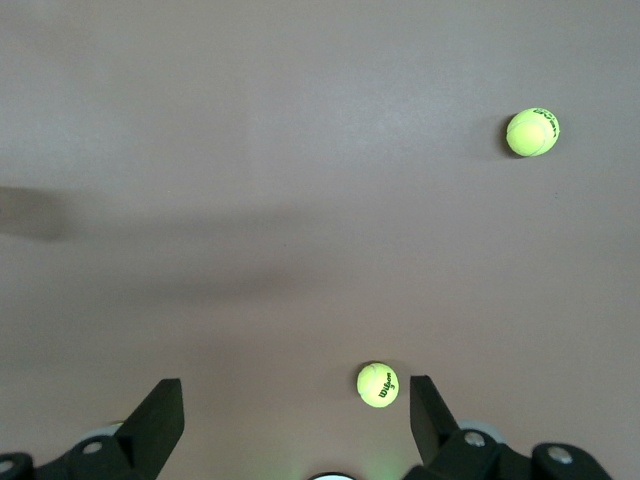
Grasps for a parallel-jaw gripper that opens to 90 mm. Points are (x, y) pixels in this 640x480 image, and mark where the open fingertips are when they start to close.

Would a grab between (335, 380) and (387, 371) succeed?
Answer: No

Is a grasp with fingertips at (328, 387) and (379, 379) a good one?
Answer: No

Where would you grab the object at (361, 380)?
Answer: [[351, 387], [402, 377]]

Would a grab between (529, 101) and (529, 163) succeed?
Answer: Yes

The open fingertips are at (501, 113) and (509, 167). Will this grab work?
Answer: No

